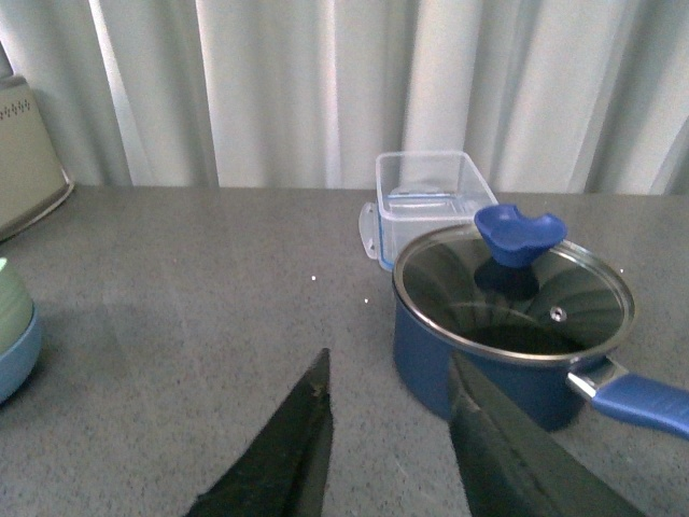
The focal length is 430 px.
What is the distance between the camera and the spot at pixel <624, 177> in cm?
69.9 cm
Camera distance of the spot at pixel <422, 114> in cm?
62.6 cm
What's the depth of the spot at pixel <194, 346> in this frame in cm?
39.8 cm
Nearer to camera: the spot at pixel <444, 407>, or the spot at pixel <348, 122>?
the spot at pixel <444, 407>
what is distance of the spot at pixel <66, 456> to the camera
[cm]
30.2 cm
depth of the spot at pixel <130, 228>
[cm]
60.1 cm
The spot at pixel <194, 346> and the spot at pixel <444, 407>: distance in cm?
23.1 cm
